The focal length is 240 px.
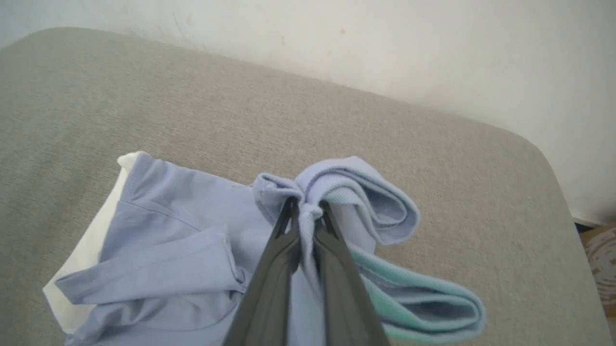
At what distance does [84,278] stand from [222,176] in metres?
0.153

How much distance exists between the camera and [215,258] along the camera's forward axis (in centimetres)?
21.0

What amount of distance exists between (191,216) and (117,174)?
0.397ft

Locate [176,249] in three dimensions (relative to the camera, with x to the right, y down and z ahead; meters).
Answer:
(-0.118, 0.070, 0.214)

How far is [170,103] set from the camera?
1.147ft

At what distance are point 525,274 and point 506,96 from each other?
389 mm

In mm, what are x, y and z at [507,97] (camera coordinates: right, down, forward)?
(425, -157, 488)

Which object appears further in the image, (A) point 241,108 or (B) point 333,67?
(B) point 333,67

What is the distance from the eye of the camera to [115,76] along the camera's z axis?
1.245ft

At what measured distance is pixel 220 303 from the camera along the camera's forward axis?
0.210m

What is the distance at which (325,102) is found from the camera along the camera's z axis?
40.5 cm

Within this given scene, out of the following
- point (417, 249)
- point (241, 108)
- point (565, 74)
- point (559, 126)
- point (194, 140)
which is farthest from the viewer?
point (559, 126)

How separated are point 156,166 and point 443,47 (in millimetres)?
521

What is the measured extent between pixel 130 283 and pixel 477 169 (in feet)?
1.493

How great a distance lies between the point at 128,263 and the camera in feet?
0.677

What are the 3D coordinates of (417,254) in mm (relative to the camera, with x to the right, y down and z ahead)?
(125, 94, 266)

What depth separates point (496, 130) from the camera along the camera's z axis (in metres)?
0.437

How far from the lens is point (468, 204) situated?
315mm

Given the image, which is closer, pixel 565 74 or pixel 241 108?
pixel 241 108

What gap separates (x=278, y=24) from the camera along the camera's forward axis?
50.2 centimetres

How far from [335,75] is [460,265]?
459mm

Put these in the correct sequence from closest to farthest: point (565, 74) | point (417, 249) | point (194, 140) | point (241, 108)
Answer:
point (417, 249), point (194, 140), point (241, 108), point (565, 74)

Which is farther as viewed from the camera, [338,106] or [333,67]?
[333,67]
